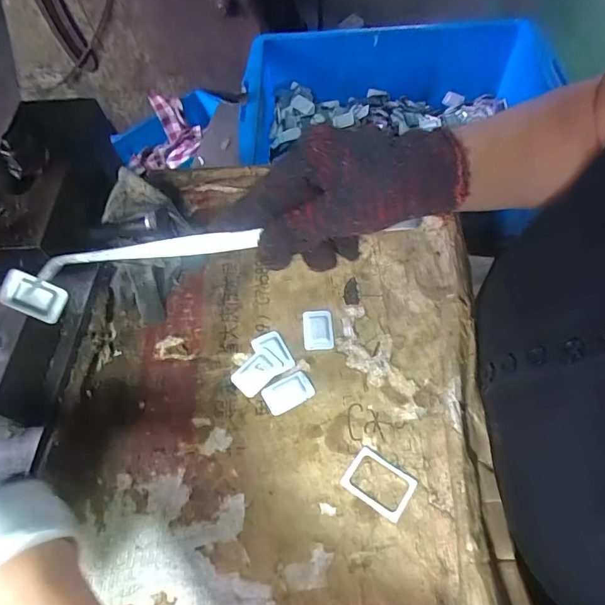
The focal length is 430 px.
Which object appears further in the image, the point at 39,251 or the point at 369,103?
the point at 369,103

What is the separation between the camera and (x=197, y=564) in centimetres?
29.4

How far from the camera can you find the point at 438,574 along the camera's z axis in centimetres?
27.9

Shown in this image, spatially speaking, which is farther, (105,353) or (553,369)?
(105,353)

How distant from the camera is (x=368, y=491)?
12.35 inches

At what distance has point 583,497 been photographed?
19.9cm

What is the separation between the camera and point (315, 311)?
0.399 meters

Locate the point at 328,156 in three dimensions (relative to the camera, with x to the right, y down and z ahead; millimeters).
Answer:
(16, -91, 279)

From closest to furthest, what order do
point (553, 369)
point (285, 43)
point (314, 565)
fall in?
point (553, 369)
point (314, 565)
point (285, 43)

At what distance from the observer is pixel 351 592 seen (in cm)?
27.8

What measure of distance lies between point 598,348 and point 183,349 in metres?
0.307

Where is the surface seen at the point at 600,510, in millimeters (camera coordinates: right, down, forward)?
(139, 97, 190)

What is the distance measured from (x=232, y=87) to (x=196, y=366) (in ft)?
6.372

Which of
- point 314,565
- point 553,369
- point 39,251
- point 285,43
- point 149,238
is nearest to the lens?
point 553,369

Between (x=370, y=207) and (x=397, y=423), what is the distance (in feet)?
0.568

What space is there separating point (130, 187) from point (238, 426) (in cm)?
26.2

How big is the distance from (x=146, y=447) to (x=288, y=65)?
70.3 centimetres

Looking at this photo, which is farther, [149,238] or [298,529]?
[149,238]

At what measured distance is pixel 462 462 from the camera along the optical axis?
0.930 ft

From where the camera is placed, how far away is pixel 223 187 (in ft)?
1.518

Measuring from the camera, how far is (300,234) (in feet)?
0.988

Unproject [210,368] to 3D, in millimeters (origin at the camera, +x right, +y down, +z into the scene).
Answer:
(-79, 57, 372)

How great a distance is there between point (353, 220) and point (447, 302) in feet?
0.450
